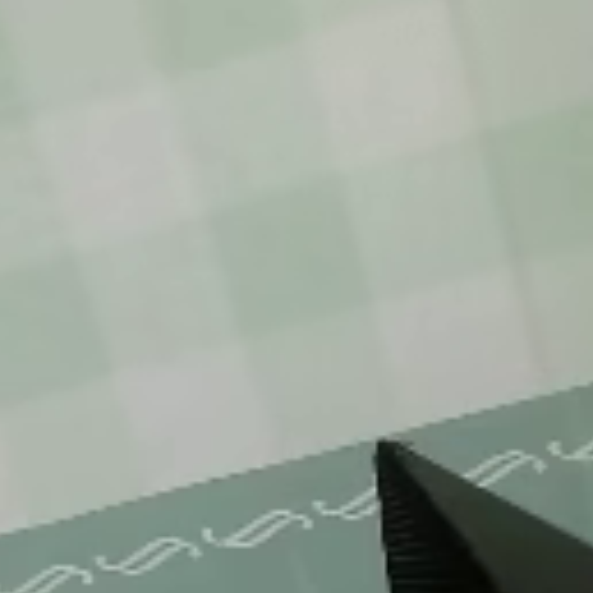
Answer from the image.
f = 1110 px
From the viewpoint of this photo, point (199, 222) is 316 mm away.
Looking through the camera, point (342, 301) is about 322 mm away.
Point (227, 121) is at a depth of 311 mm.
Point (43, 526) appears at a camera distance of 334 mm.
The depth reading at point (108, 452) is 329 mm.
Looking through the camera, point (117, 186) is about 314 mm away.
